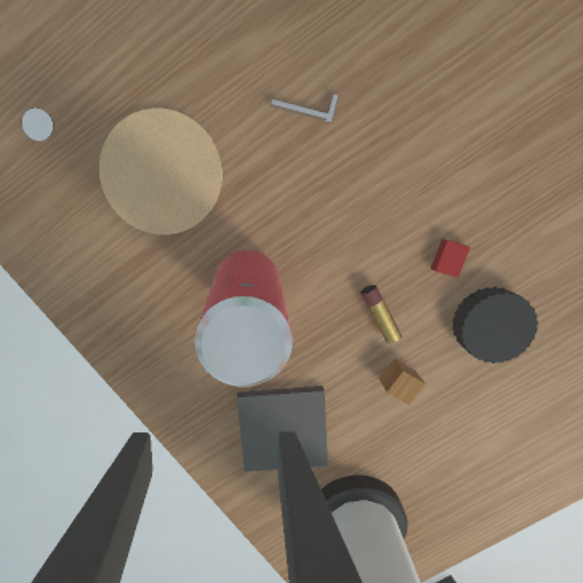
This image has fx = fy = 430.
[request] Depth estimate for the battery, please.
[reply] 35.1 centimetres
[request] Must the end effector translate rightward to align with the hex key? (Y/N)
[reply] Y
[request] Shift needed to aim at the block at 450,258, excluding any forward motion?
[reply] right by 17.3 centimetres and up by 1.5 centimetres
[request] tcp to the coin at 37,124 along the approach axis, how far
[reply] 23.0 centimetres
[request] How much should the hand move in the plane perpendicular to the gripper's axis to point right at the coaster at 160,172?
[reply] left by 5.5 centimetres and up by 8.2 centimetres
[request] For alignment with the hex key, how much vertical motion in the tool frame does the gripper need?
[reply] up by 12.6 centimetres
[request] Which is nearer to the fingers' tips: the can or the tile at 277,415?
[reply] the can
